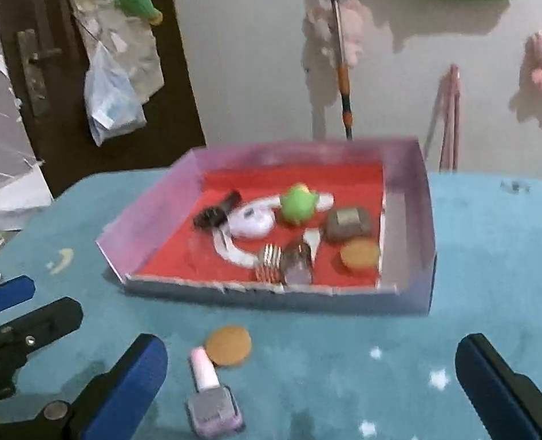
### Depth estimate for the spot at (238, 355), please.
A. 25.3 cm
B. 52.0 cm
A

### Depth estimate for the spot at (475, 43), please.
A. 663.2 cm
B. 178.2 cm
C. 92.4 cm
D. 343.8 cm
C

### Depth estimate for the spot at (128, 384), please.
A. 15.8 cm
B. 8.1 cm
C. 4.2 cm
B

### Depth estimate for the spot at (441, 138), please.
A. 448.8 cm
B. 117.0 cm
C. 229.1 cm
B

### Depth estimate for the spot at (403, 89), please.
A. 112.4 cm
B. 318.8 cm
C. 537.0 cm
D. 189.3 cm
A

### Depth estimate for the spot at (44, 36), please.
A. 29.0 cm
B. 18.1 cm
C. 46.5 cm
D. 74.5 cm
D

